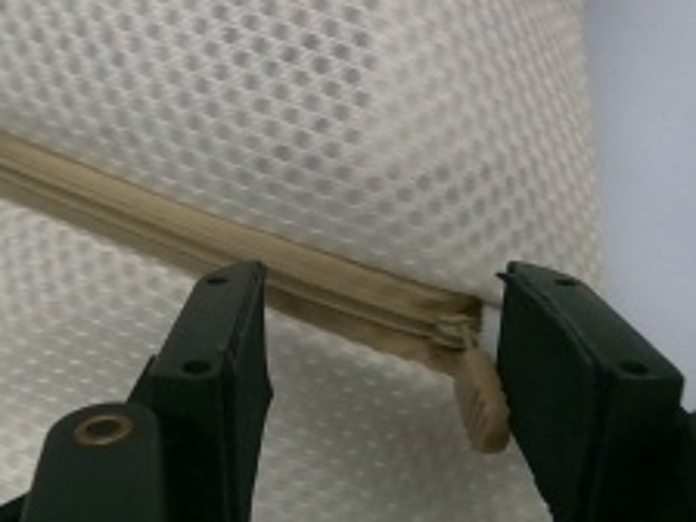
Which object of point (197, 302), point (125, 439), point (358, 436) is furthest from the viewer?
point (358, 436)

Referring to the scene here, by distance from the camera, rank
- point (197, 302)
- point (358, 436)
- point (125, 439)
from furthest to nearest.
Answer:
point (358, 436) → point (197, 302) → point (125, 439)

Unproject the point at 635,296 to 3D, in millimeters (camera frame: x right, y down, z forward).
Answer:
(74, 9, 177)

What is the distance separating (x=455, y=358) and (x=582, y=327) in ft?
0.128

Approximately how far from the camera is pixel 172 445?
0.234 feet

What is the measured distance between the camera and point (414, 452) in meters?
0.122

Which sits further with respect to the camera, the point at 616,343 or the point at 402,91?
the point at 402,91

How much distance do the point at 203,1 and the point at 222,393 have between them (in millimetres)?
80

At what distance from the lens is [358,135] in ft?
0.422

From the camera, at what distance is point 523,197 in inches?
4.99

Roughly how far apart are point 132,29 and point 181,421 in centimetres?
8.3

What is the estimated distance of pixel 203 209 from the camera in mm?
128

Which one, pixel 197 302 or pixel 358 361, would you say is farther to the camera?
pixel 358 361

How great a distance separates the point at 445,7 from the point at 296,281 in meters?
0.062

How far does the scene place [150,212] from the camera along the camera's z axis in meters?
0.128

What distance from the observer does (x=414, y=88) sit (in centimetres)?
12.9

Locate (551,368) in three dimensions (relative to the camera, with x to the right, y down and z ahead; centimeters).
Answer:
(2.5, 1.3, 8.5)

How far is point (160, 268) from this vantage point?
0.426 feet

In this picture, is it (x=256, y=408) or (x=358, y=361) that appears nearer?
(x=256, y=408)

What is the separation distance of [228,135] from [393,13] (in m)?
0.039

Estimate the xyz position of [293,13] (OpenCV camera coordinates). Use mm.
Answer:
(-10, -43, 119)

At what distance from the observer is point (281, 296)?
0.125 metres
